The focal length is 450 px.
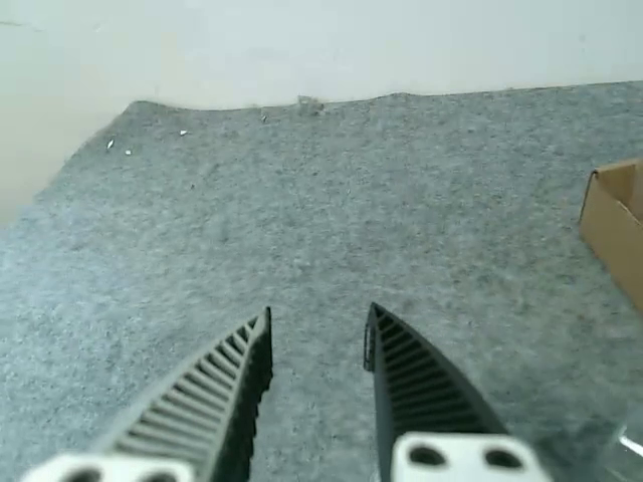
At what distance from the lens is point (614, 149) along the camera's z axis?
38.1 cm

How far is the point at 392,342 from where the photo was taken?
0.341 ft

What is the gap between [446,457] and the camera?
2.64 inches

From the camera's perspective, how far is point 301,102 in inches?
22.41

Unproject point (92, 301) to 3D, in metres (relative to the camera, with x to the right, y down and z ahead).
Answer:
(-0.175, 0.043, 0.349)

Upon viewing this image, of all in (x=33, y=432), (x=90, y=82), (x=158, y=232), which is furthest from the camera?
(x=90, y=82)

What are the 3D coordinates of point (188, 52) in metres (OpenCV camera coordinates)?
(-0.168, -0.243, 0.574)

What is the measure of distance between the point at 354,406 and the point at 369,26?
415mm

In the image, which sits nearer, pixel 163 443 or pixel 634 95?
pixel 163 443

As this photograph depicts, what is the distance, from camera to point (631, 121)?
1.322ft

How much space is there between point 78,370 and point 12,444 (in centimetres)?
5.4

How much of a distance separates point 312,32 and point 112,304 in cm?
37.3

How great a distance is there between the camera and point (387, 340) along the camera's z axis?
0.349 feet

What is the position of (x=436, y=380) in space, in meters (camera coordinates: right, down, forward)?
(0.022, 0.026, 0.086)

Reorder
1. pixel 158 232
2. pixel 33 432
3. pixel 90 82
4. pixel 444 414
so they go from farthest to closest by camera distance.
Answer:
pixel 90 82 → pixel 158 232 → pixel 33 432 → pixel 444 414

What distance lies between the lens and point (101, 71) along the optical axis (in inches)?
23.65

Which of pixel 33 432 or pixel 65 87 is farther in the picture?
pixel 65 87

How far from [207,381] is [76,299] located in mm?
307

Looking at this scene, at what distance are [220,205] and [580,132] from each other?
0.33 m

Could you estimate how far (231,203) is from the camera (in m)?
0.41

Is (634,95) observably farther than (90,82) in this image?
No

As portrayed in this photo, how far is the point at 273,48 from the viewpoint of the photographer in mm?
549

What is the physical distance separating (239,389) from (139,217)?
36.4 centimetres
